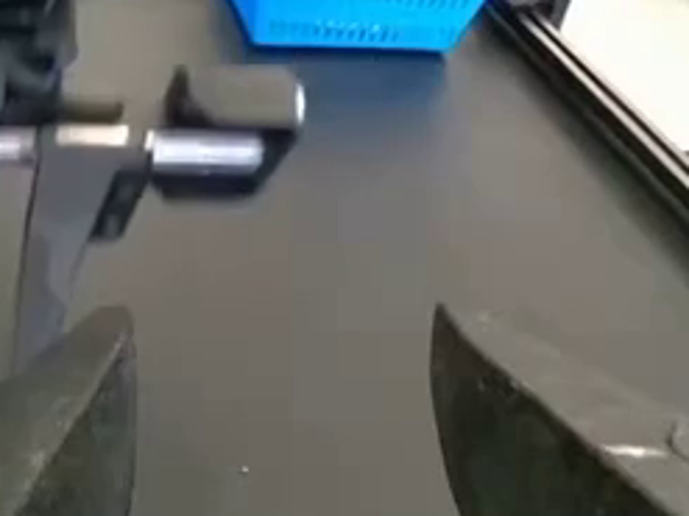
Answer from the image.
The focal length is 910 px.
the spot at column 414, row 99 vs the spot at column 679, row 51, which is further away the spot at column 679, row 51
Range to the spot at column 531, row 246? roughly 0.424 metres
What is the distance between the camera and the spot at column 283, row 467? roughly 0.298 metres
what's the real distance the spot at column 414, row 99 to the spot at column 525, row 221 roughly 0.109 metres
What's the distance from my viewpoint to the spot at column 525, row 221? roughly 0.439 metres
Need depth of the spot at column 1, row 140 from the camera. roughly 0.228 metres
I'm wondering how far the spot at column 283, row 467 is from the spot at column 531, row 246. roughly 0.178 metres
